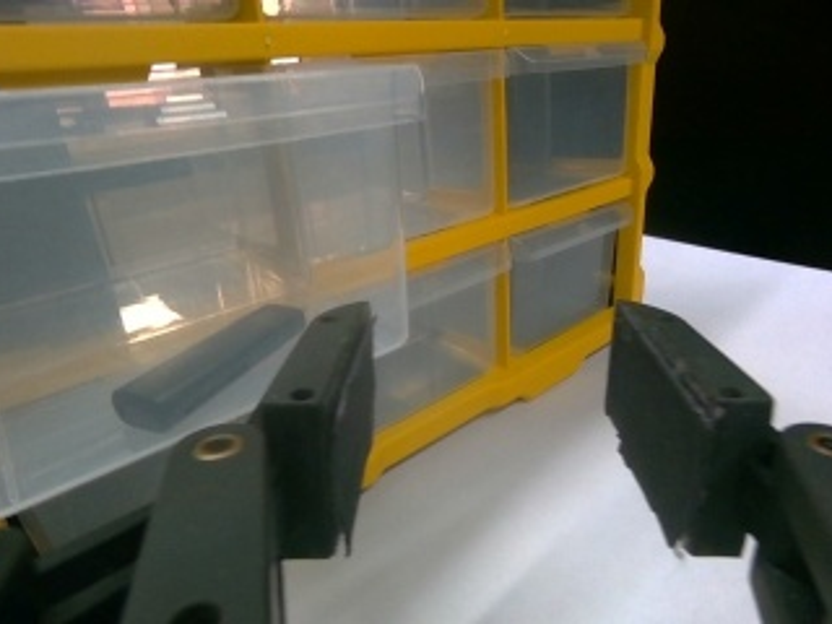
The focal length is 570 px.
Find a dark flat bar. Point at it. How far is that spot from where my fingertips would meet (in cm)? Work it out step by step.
Where the fingertips would meet: at (485, 349), depth ≈ 11.4 cm
Dark flat bar: at (209, 365), depth ≈ 14.5 cm
Ahead = object depth − fingertip depth = 14.5 − 11.4 = 3.1 cm
Right of the fingertips ≈ -6.9 cm
Down from the fingertips ≈ 0.6 cm
Distance = √(ahead² + right² + down²) = √(3.1² + (-6.9)² + 0.6²) = 7.6 cm
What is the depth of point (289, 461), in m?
0.075
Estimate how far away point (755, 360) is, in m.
0.382
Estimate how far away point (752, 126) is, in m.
0.875
